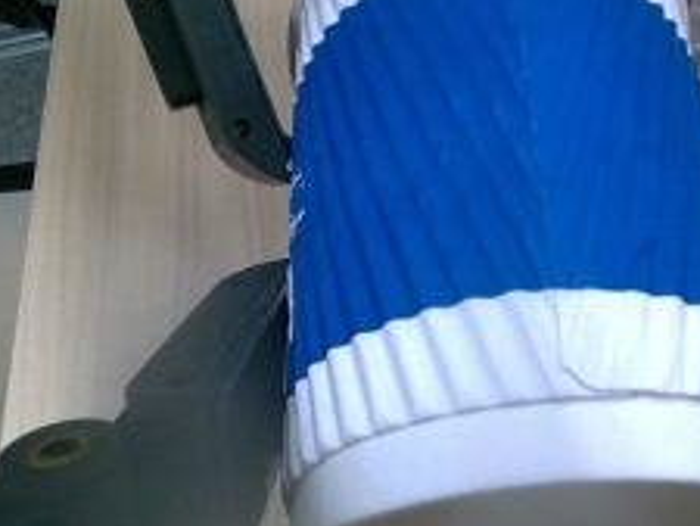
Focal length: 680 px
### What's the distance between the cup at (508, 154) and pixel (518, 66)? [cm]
1.2 cm.

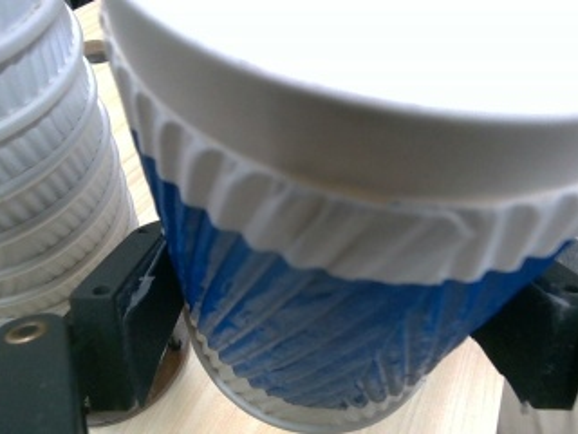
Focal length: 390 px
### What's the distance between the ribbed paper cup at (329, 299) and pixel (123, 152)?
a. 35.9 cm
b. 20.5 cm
a

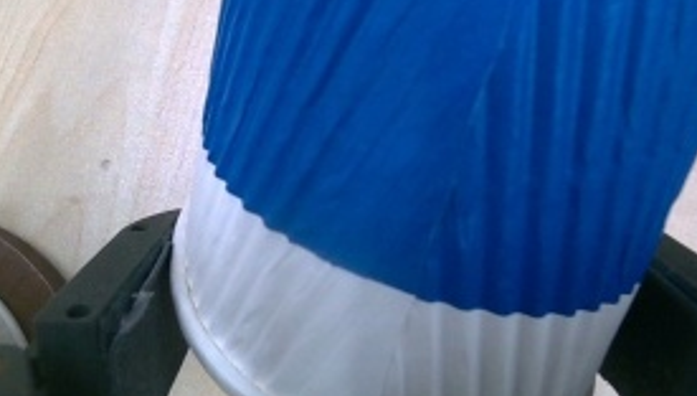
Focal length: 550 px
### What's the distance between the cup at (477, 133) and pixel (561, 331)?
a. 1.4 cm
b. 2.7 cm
b

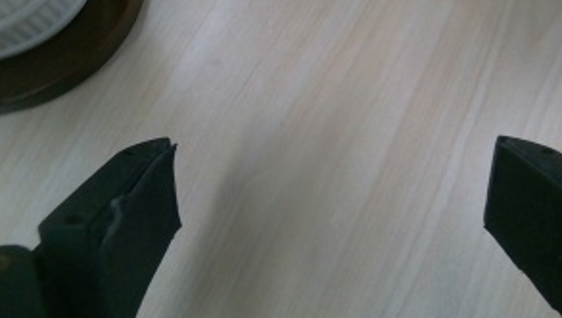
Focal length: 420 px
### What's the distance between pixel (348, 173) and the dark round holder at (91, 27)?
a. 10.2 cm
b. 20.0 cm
a

